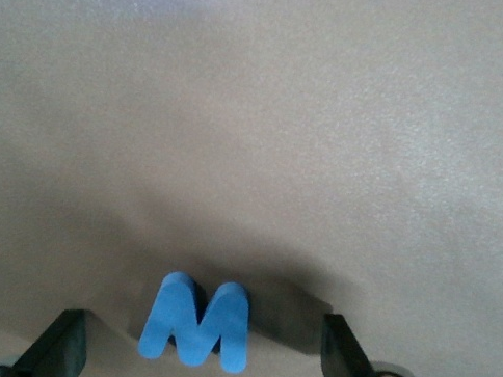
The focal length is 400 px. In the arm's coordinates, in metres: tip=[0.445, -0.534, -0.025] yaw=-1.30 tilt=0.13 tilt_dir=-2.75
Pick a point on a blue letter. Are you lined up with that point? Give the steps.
Blue letter: at (171, 317)
Going straight down, the gripper lands at: (204, 333)
Gap right in the picture ≈ -0.010 m
Gap up in the picture ≈ 0.021 m
Picture right, in the arm's axes = (cos(yaw), sin(yaw)) = (cos(-1.30), sin(-1.30)) = (0.267, -0.964)
Picture up, in the arm's axes = (-sin(yaw), cos(yaw)) = (0.964, 0.267)
Move = gap right * picture right + gap up * picture up = -0.010 * (0.267, -0.964) + 0.021 * (0.964, 0.267) = (0.018, 0.015) m
Goal = tip + move = (0.445, -0.534) + (0.018, 0.015) = (0.463, -0.519) m
Length of the move = sqrt(0.018^2 + 0.015^2) = 0.023 m
Lined up (within 0.02 m)? 0.023 >= 0.02, so no
